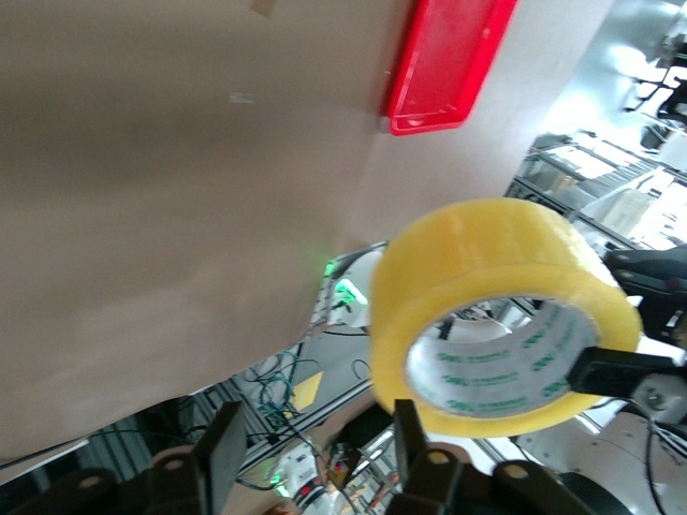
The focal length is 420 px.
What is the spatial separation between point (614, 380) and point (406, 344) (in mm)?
139

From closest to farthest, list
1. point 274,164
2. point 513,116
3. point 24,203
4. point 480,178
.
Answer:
1. point 24,203
2. point 274,164
3. point 513,116
4. point 480,178

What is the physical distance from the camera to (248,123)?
22.41 inches

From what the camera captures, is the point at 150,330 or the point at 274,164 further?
the point at 150,330

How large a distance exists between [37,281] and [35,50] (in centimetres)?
26.9

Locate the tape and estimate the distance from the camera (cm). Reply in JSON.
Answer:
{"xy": [472, 259], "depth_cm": 24.6}

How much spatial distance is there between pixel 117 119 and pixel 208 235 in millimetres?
228

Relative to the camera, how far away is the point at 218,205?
62.2cm

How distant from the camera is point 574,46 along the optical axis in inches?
43.62

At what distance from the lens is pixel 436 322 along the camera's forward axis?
261 millimetres

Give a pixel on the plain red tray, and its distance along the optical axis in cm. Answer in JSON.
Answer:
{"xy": [446, 64], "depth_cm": 78.0}

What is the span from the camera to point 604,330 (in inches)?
10.18

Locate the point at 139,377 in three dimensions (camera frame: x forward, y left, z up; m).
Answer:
(0.738, 0.371, -0.205)

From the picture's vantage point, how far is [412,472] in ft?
0.355

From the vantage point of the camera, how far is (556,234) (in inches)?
10.01

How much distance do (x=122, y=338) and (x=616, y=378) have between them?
2.161ft

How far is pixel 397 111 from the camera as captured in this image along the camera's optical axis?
0.725 m

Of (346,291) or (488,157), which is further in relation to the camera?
(488,157)

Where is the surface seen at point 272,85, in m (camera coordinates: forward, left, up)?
(0.557, 0.101, 0.238)
